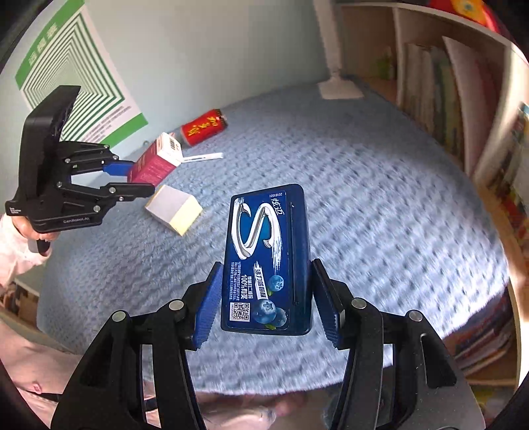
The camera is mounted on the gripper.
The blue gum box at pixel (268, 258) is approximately 48 mm in width.
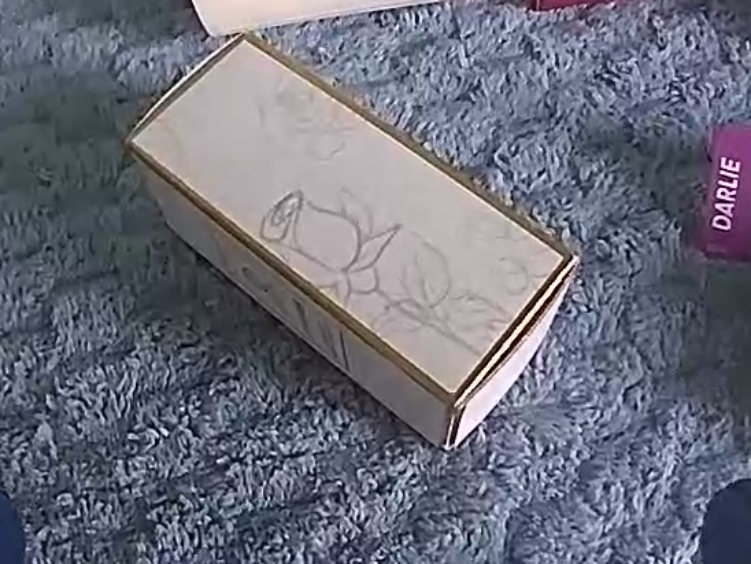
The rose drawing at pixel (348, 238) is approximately 23 mm in width.
